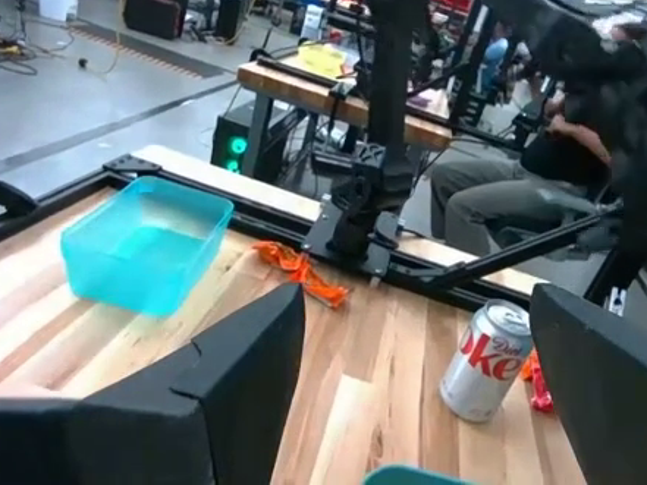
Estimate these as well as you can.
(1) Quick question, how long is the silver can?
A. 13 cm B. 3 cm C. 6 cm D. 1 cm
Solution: A.
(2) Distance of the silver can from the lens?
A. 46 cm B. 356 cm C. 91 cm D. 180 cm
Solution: A.
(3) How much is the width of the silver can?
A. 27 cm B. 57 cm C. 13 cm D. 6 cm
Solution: D.
